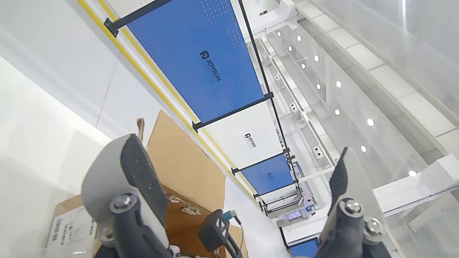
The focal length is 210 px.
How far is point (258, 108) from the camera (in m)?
2.78
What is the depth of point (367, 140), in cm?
690.1
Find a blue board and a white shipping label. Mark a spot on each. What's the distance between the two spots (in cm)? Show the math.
Blue board: at (192, 36), depth: about 197.5 cm
White shipping label: at (70, 245), depth: about 26.3 cm
Gap across the image: about 117.6 cm
Depth gap = 197.5 - 26.3 = 171.2 cm
Total distance = sqrt(gap across the image^2 + depth gap^2) = sqrt(117.6^2 + 171.2^2) = 207.7 cm
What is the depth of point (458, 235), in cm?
485.5
